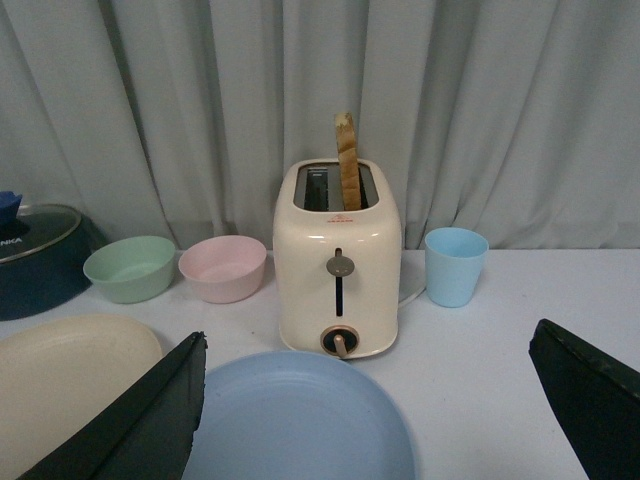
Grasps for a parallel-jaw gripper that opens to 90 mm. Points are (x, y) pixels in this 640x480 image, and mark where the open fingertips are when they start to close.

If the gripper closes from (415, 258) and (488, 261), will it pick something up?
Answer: Yes

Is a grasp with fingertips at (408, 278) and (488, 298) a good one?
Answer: No

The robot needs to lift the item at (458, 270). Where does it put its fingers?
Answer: [[416, 254], [490, 268]]

